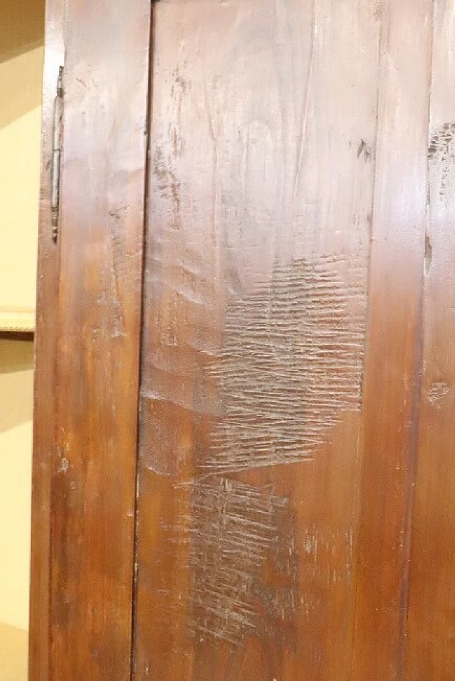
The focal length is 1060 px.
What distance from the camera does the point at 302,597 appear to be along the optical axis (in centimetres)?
102

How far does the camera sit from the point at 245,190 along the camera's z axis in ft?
3.42

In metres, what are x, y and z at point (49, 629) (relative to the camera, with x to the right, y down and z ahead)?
(-0.20, 0.32, 1.15)

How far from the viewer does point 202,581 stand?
1.07m

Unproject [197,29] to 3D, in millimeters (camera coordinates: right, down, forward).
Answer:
(-29, -306, 1063)

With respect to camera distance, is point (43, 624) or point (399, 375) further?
point (43, 624)

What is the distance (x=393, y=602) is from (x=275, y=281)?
1.05 ft

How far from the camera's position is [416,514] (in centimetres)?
95

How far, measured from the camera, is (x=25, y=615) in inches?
62.7

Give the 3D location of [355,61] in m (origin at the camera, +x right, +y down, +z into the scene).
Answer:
(0.12, -0.25, 0.99)

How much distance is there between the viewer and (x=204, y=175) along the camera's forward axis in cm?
106

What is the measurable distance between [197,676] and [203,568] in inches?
4.4

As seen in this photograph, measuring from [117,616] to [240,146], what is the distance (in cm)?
50

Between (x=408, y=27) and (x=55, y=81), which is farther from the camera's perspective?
(x=55, y=81)

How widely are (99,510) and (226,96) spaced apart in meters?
0.44

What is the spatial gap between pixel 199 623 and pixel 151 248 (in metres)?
0.39

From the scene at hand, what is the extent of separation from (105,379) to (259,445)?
185 millimetres

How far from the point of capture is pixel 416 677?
3.12 feet

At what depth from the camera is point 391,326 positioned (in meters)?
0.97

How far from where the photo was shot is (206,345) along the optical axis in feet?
3.48
